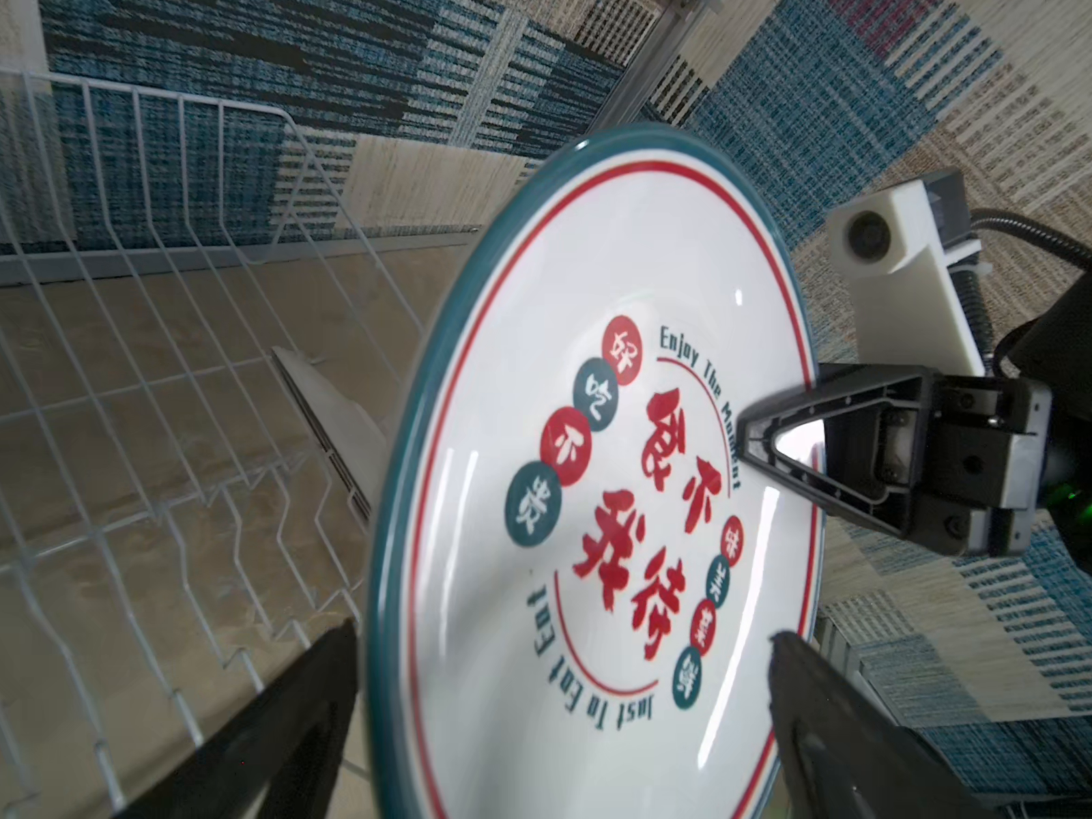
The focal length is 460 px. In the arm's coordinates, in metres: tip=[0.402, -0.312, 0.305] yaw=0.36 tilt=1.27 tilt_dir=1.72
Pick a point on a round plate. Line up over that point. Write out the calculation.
Round plate: at (595, 567)
Spot straight below the gripper: (525, 676)
Error right in the image ≈ 0.018 m
Error up in the image ≈ 0.026 m
Image right, in the arm's axes = (cos(yaw), sin(yaw)) = (cos(0.36), sin(0.36)) = (0.936, 0.352)
Image up, in the arm's axes = (-sin(yaw), cos(yaw)) = (-0.352, 0.936)
Move = error right × image right + error up × image up = 0.018 × (0.936, 0.352) + 0.026 × (-0.352, 0.936) = (0.008, 0.031) m
Target = tip + move = (0.402, -0.312) + (0.008, 0.031) = (0.410, -0.281) m
Length of the move = √(0.008² + 0.031²) = 0.032 m
Lined up to begin with (within 0.02 m)? 0.032 ≥ 0.02, so no
